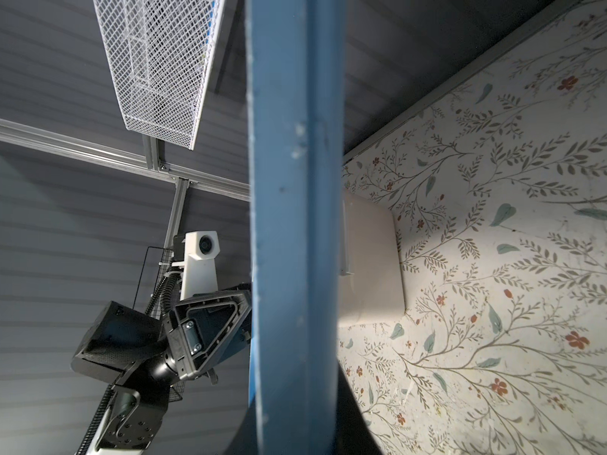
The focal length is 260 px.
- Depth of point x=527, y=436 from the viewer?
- Roughly 25.8 cm.
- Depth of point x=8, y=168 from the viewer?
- Roughly 66.9 cm.
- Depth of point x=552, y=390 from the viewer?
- Roughly 24.6 cm.
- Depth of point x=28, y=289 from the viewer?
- Roughly 64.8 cm.
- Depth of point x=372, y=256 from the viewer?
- Roughly 39.6 cm.
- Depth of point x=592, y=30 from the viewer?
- Roughly 25.9 cm.
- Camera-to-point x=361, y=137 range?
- Roughly 61.9 cm.
